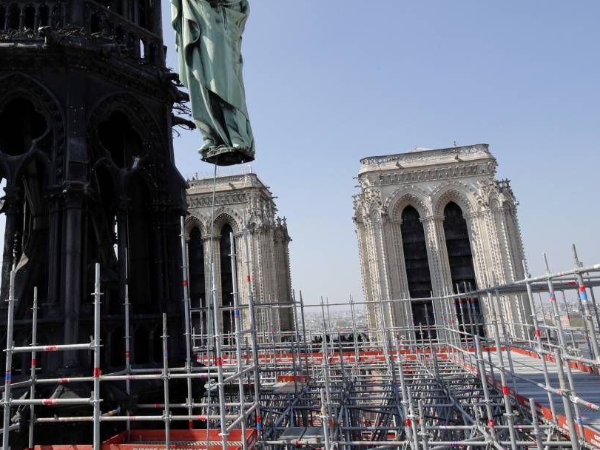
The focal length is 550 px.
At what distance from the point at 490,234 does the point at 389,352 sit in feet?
75.7

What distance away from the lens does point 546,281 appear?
351 inches

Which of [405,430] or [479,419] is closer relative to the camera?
[405,430]

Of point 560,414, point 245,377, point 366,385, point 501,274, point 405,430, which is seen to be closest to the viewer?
point 560,414

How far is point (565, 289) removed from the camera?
12.0 m

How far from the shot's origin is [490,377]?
572 inches

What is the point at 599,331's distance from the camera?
30.7ft

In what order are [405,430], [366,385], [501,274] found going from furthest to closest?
[501,274] → [366,385] → [405,430]

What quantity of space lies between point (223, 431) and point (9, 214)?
32.7 feet

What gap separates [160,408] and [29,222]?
6520 mm

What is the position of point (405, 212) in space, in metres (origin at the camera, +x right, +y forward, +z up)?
(6.60, 37.22, 0.99)

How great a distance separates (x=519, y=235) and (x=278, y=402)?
1017 inches

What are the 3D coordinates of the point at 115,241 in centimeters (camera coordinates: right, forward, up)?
(-460, 1322, -41)

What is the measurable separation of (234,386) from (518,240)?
958 inches

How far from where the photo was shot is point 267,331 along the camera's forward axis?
82.6ft

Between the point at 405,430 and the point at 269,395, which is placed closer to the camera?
the point at 405,430

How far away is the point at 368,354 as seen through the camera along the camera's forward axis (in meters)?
24.9

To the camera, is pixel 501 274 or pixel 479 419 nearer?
pixel 479 419

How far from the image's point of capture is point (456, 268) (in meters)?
36.4

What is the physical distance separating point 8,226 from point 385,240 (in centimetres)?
2584

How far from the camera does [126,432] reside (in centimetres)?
986

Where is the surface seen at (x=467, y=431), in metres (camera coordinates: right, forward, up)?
(3.87, 14.42, -4.85)

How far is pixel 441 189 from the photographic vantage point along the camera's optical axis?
36.1m
